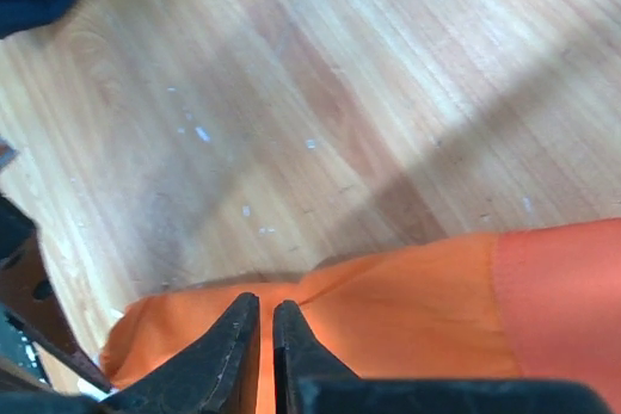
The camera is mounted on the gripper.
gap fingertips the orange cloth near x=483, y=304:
6 cm
